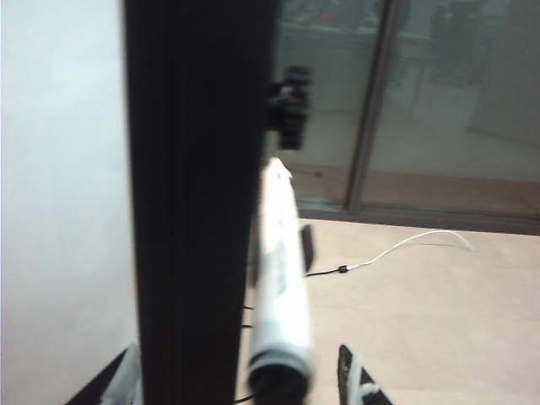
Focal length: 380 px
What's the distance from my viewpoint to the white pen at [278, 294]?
The camera is 102 mm from the white pen at [278, 294].
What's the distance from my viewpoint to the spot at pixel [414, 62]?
The camera is 1402 mm from the spot at pixel [414, 62].
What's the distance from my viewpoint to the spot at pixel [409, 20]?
The camera is 1334 mm from the spot at pixel [409, 20].
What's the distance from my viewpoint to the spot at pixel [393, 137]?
The camera is 1544 mm from the spot at pixel [393, 137].
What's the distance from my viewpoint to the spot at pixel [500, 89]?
The camera is 1447 mm from the spot at pixel [500, 89].
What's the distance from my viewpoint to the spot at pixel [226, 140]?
The camera is 95 mm from the spot at pixel [226, 140].
